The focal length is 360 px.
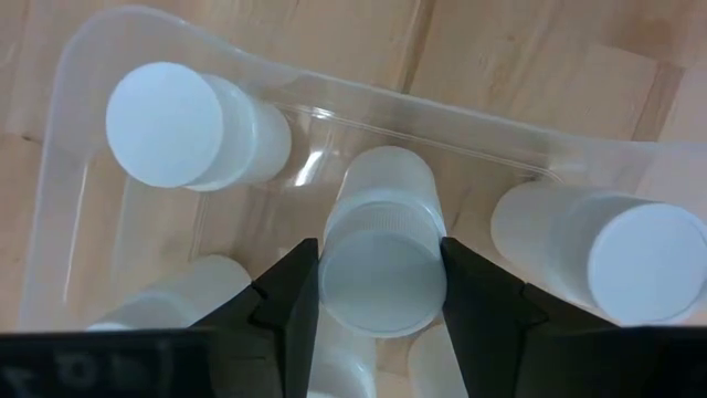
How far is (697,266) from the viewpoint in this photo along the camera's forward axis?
3.84 inches

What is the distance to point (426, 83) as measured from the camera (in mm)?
168

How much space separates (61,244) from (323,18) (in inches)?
7.02

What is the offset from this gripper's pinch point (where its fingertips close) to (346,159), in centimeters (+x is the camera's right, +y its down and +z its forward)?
(-1.2, -3.7, 6.5)

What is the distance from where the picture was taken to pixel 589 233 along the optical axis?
0.333ft

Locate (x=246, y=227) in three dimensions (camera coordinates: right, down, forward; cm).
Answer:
(-5.2, 1.4, 18.0)

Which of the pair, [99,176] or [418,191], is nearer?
[418,191]

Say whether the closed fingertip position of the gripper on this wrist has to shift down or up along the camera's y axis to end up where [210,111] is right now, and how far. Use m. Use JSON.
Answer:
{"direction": "up", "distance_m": 0.043}

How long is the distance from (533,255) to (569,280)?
23mm

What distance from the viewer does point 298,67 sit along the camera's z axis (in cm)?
17.1

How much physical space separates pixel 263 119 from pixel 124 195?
0.105 meters

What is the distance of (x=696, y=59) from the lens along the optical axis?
6.29 inches

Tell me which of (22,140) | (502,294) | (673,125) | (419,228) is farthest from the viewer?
(22,140)

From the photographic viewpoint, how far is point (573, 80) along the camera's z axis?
16.4 cm

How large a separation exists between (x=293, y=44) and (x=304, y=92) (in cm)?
2.3

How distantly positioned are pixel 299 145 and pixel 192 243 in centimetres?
7.5

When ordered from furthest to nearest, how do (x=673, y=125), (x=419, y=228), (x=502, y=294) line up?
(x=673, y=125) → (x=419, y=228) → (x=502, y=294)

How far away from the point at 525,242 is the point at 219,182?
0.371 feet

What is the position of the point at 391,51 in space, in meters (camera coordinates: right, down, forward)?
(0.019, -0.069, 0.168)

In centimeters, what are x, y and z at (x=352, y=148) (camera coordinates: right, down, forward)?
(0.1, -2.4, 17.3)

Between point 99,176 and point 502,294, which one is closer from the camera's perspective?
point 502,294

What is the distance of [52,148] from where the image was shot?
0.183 m

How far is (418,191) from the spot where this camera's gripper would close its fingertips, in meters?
0.024

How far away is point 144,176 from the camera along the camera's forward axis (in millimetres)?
103

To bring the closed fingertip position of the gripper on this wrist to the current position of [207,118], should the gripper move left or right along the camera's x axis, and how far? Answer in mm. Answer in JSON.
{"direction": "left", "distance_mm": 51}

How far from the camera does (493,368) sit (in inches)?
3.04

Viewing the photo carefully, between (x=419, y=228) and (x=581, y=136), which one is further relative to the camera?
(x=581, y=136)
